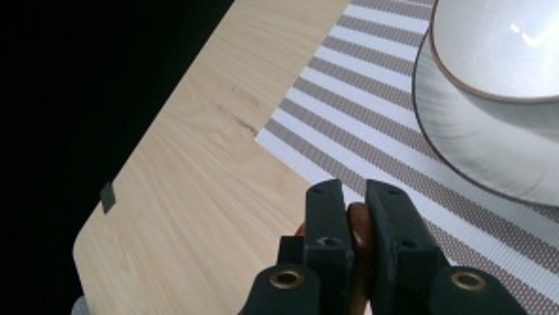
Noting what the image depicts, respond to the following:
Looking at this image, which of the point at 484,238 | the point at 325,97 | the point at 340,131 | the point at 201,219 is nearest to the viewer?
the point at 484,238

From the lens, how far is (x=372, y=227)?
93 mm

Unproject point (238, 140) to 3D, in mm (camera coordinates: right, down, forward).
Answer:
(-38, -16, 399)

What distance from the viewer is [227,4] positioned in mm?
587

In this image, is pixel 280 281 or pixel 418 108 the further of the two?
pixel 418 108

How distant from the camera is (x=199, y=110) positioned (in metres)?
0.47

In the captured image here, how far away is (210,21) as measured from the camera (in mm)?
602

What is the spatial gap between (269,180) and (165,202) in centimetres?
14.7

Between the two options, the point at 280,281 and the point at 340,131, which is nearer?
the point at 280,281

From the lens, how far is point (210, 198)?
388mm

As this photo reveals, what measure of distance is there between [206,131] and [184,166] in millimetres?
45

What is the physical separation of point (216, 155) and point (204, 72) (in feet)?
0.44

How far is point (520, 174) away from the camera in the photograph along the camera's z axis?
0.20m

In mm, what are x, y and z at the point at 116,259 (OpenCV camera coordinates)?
(-178, 112, 457)

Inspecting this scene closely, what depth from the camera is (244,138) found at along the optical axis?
394 mm

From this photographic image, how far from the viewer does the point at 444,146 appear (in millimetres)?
219

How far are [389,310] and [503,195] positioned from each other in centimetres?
13.8

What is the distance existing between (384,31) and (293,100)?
9.6 centimetres

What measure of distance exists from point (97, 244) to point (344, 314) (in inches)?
19.17

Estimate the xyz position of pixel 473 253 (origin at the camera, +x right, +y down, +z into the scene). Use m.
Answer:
(0.104, 0.052, 0.211)

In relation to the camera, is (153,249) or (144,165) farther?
(144,165)

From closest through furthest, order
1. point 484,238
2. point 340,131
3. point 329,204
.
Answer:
point 329,204 → point 484,238 → point 340,131

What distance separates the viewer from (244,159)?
381 millimetres
